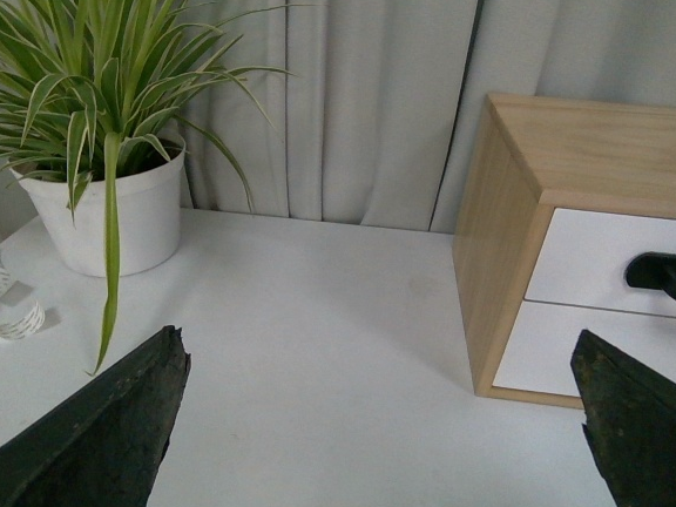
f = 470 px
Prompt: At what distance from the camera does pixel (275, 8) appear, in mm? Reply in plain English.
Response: I'd say 511 mm.

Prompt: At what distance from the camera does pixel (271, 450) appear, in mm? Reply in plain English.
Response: I'd say 378 mm.

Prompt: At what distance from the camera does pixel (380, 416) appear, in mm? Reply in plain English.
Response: I'd say 411 mm.

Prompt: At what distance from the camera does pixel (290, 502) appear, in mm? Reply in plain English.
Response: I'd say 342 mm.

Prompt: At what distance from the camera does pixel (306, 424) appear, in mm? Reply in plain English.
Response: I'd say 401 mm.

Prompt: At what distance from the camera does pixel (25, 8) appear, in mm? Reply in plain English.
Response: I'd say 436 mm.

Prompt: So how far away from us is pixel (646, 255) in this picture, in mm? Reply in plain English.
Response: Approximately 327 mm.

